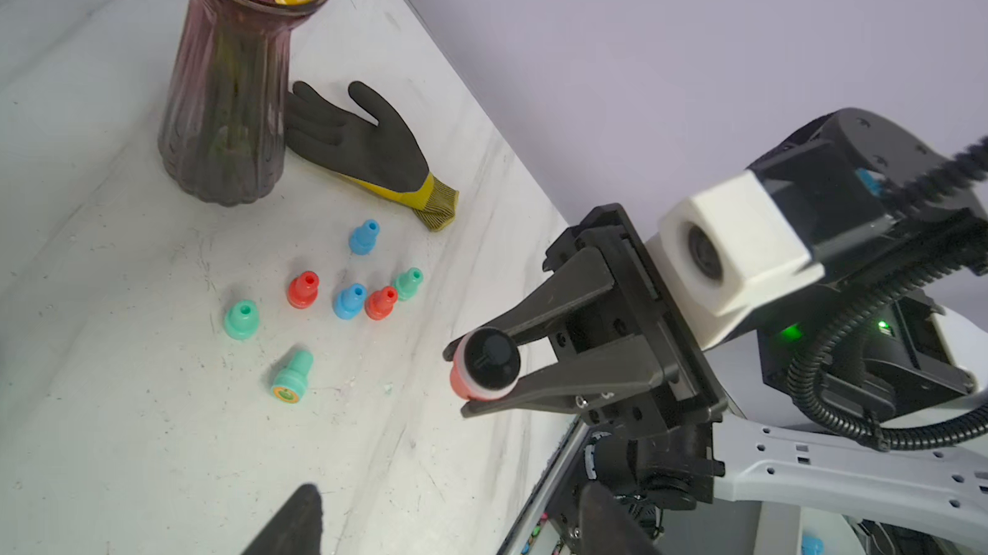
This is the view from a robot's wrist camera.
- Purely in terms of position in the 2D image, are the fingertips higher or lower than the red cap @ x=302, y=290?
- lower
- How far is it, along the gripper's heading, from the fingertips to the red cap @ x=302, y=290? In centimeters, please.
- around 27.0 cm
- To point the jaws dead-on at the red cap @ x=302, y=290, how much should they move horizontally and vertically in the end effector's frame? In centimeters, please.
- left 14.0 cm and down 9.8 cm
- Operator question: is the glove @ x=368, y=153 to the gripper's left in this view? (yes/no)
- yes
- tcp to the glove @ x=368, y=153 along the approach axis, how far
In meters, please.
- around 0.437 m
